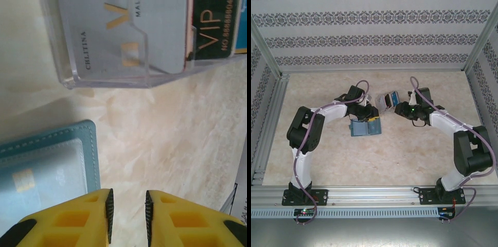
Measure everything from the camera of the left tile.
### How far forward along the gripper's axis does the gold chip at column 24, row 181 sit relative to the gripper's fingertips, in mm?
7 mm.

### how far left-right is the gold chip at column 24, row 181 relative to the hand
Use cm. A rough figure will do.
5 cm left.

